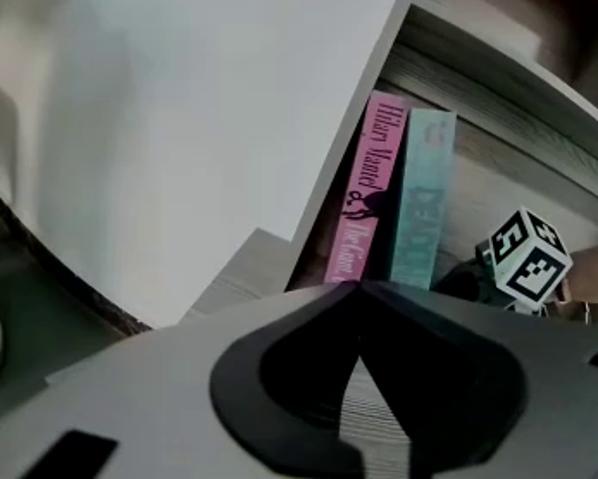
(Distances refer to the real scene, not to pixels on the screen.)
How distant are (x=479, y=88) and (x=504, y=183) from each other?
152 millimetres

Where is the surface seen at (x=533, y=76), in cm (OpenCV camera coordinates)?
(22.0, -14.1, 14.8)

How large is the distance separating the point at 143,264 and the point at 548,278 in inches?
24.59

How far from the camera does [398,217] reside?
0.633 ft

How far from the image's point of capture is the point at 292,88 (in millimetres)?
311

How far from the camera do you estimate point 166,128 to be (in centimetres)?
37.3

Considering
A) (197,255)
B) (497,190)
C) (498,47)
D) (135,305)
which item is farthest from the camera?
(135,305)

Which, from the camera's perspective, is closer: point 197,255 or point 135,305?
point 197,255

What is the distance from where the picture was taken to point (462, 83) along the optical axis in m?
0.248

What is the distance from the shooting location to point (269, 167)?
0.366 m

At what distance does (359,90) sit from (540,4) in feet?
1.191

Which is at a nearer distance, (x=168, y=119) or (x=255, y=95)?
(x=255, y=95)

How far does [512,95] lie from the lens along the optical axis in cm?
21.9

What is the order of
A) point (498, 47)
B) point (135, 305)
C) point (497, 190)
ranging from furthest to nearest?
point (135, 305), point (497, 190), point (498, 47)

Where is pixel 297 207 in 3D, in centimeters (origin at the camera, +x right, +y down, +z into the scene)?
(-0.3, -4.6, 38.4)

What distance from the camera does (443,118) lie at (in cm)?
15.2

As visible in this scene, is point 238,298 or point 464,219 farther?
point 464,219

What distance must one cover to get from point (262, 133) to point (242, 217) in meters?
0.135

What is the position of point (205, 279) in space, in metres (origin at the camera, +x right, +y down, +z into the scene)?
(-0.164, 0.075, 0.480)

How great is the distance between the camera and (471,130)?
0.933 ft

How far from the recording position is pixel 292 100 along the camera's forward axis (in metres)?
0.318

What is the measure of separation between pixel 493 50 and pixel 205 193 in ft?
1.383

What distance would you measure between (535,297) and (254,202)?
1.245ft
